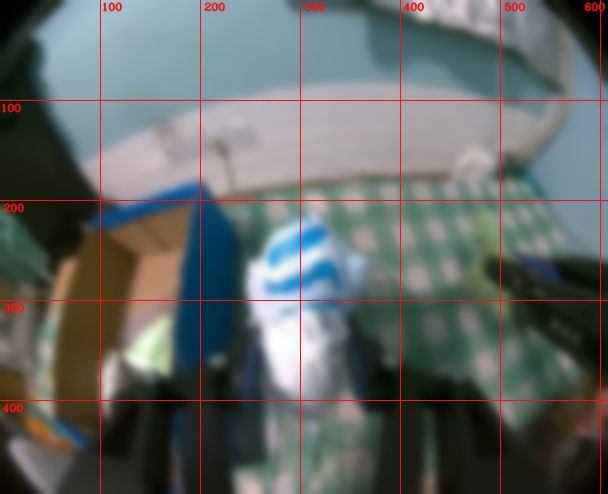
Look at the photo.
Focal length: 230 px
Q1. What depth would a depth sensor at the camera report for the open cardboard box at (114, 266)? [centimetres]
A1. approx. 29.1 centimeters

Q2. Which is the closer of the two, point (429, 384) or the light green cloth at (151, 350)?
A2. point (429, 384)

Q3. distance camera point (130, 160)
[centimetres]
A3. approx. 68.9 centimeters

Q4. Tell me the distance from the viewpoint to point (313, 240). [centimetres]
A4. approx. 9.3 centimeters

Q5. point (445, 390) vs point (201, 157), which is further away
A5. point (201, 157)

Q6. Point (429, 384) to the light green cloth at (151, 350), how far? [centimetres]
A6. approx. 24.1 centimeters

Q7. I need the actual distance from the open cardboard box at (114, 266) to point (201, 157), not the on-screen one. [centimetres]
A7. approx. 59.0 centimeters

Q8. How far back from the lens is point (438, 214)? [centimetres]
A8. approx. 31.8 centimeters

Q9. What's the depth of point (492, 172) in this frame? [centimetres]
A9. approx. 55.9 centimeters

